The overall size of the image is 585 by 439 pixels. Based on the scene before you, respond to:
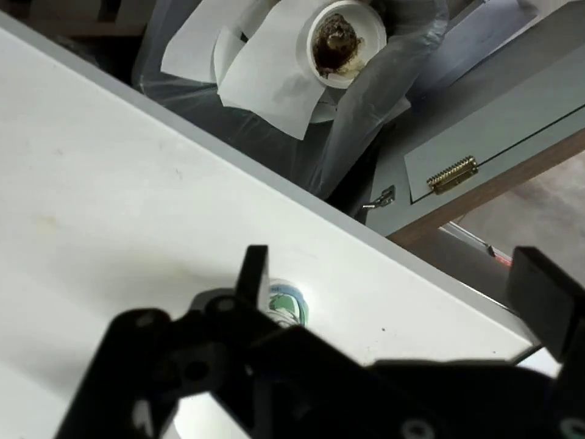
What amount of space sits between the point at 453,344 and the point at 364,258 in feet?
0.426

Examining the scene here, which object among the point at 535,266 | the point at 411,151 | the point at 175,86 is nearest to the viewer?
the point at 535,266

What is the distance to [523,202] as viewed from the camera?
1.190 m

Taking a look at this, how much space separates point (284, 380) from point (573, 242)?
1352 mm

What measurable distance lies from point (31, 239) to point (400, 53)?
54.9 centimetres

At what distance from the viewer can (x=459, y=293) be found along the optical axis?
43.9 cm

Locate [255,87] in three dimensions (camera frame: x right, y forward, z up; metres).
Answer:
(-0.069, 0.840, 0.247)

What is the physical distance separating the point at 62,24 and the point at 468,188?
51.6 centimetres

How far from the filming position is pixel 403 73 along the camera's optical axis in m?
0.657

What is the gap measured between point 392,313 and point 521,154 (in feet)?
0.653

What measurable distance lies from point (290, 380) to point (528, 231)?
130.5cm

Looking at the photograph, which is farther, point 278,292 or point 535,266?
point 278,292

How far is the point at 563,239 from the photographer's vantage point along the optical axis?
120.2 cm

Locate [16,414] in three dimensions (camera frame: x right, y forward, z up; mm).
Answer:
(-394, 648, -278)

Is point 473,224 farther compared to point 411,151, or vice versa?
point 473,224

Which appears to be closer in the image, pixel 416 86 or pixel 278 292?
pixel 278 292

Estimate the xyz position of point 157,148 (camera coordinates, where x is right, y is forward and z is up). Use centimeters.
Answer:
(-13.1, 44.0, 6.9)

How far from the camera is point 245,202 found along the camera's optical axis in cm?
44.4

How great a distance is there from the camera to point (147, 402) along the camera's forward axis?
3.31 inches

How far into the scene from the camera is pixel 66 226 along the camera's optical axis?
501mm

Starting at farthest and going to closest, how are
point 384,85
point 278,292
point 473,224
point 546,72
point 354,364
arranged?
1. point 473,224
2. point 384,85
3. point 546,72
4. point 278,292
5. point 354,364

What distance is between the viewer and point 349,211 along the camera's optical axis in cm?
71.2

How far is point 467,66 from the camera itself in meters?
1.030
